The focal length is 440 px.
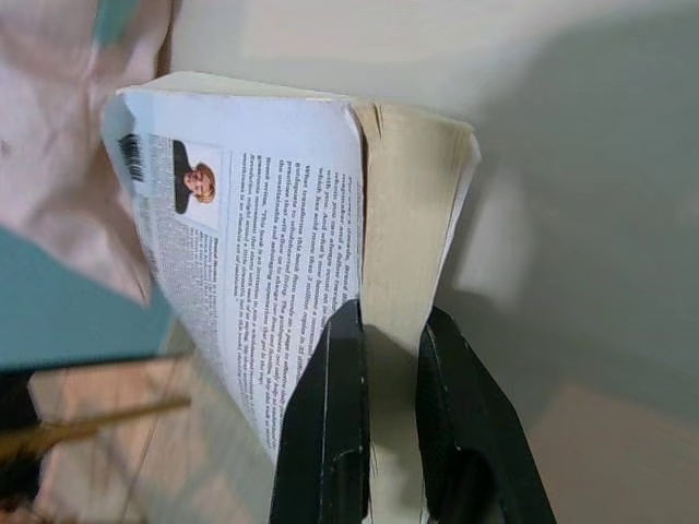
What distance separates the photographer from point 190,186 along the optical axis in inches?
6.24

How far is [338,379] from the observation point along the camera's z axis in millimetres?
73

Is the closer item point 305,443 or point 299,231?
point 305,443

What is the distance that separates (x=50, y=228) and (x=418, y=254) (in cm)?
28.5

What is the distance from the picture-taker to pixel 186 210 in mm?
163

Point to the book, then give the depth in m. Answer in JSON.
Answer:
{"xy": [273, 241], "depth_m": 0.123}

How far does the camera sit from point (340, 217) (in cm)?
10.4

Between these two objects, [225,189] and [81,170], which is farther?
[81,170]

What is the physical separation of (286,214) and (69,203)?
0.23 metres

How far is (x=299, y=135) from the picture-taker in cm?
11.0

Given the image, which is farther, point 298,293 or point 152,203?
point 152,203

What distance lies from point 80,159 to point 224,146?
0.20 meters

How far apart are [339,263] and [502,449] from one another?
0.06 metres

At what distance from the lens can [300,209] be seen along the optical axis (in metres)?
0.11

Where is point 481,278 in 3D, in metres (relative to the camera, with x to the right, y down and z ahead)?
(0.031, 0.005, 0.105)

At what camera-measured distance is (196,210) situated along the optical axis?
0.16 m

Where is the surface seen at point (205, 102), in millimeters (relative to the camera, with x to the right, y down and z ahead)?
(-46, -50, 142)

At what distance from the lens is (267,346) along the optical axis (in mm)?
130
